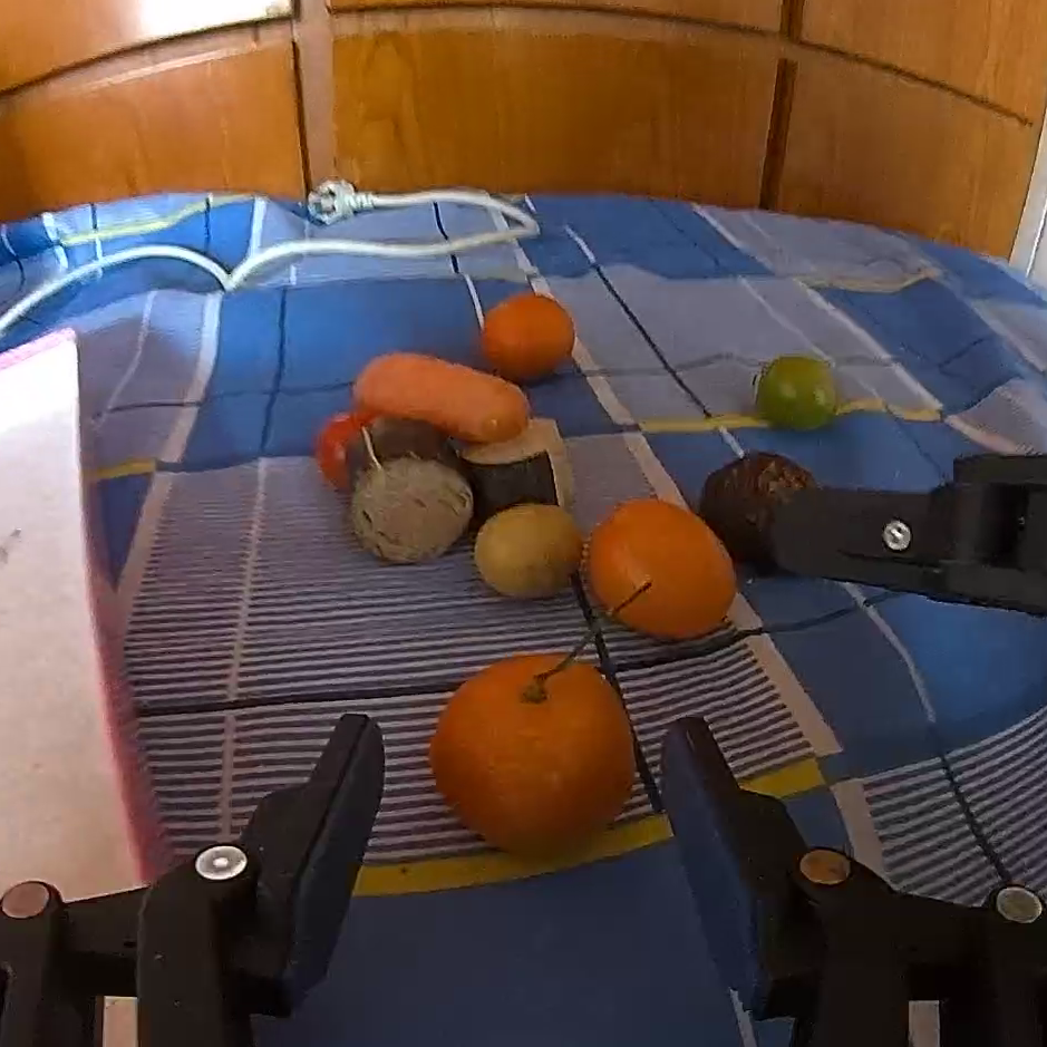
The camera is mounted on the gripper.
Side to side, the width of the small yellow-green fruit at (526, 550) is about 0.03 metres.
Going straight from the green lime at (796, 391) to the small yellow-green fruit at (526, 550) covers 0.14 metres.
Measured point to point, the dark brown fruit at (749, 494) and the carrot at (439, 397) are 0.10 metres apart.
